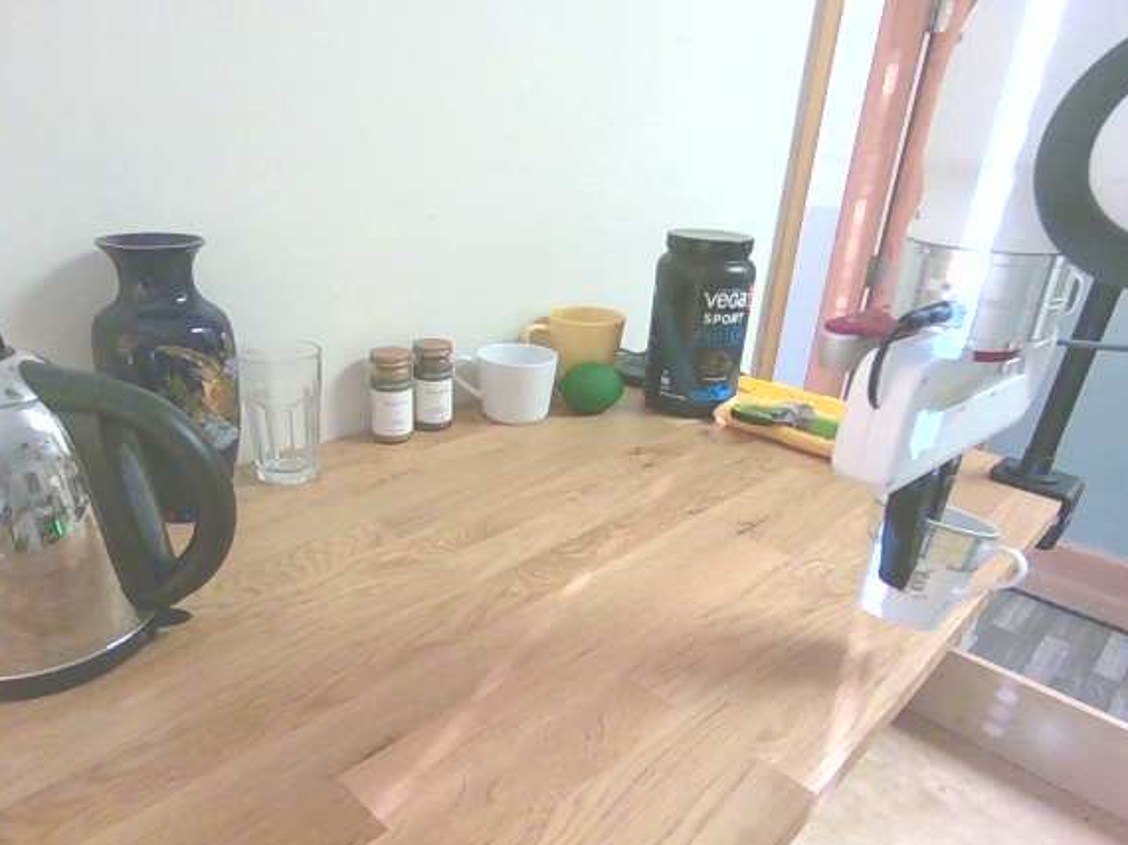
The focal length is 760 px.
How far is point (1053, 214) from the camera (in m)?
0.32
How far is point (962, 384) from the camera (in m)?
0.43
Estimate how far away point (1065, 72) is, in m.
0.36
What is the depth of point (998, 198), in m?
0.39
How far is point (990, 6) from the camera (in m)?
0.37
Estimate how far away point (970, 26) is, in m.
0.39
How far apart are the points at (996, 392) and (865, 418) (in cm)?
12.5
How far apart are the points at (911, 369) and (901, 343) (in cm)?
1.4
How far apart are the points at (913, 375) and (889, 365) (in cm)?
1.2
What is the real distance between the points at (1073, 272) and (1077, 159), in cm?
13.1
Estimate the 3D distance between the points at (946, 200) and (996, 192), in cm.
2.4
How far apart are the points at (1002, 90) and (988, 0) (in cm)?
5.2
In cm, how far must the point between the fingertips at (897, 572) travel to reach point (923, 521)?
5.2
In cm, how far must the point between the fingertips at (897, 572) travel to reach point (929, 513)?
5.5
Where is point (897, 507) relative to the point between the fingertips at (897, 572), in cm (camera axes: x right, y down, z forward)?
-1.5, -4.6, -3.0
